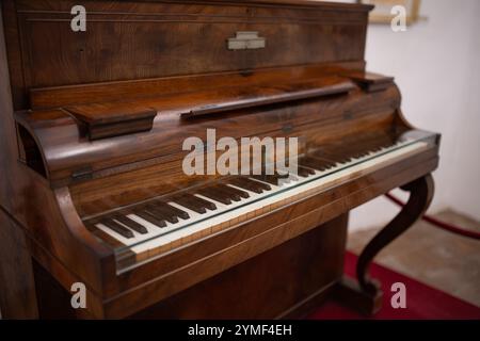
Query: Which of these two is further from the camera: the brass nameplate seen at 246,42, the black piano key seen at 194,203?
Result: Of the brass nameplate seen at 246,42 and the black piano key seen at 194,203, the camera is farther from the brass nameplate.
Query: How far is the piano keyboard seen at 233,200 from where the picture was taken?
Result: The piano keyboard seen at 233,200 appears at a camera distance of 1.7m.
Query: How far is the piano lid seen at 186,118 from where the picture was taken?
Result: The depth of the piano lid seen at 186,118 is 1.8m.
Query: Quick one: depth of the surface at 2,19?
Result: The depth of the surface at 2,19 is 1.5m.
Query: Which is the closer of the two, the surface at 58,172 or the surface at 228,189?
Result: Between the surface at 58,172 and the surface at 228,189, the one more in the foreground is the surface at 58,172.
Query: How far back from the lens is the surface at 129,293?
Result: Looking through the camera, the surface at 129,293 is about 1.5m away.
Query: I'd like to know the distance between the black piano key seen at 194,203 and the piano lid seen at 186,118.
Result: The distance from the black piano key seen at 194,203 to the piano lid seen at 186,118 is 0.2m.
